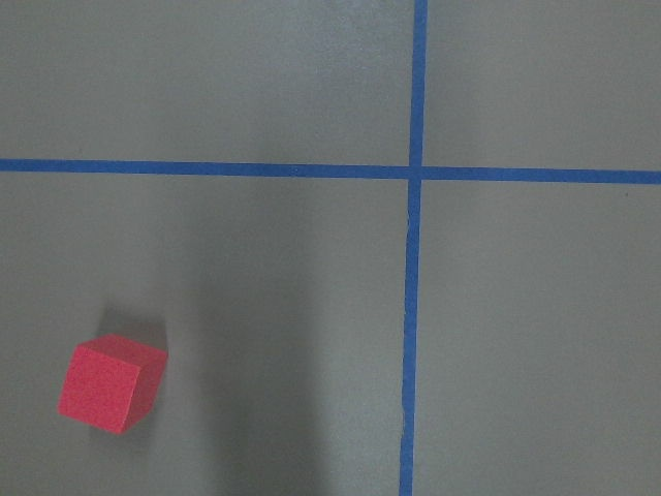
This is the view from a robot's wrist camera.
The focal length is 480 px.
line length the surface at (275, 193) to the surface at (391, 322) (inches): 5.4
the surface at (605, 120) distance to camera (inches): 14.3
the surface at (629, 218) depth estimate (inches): 14.3
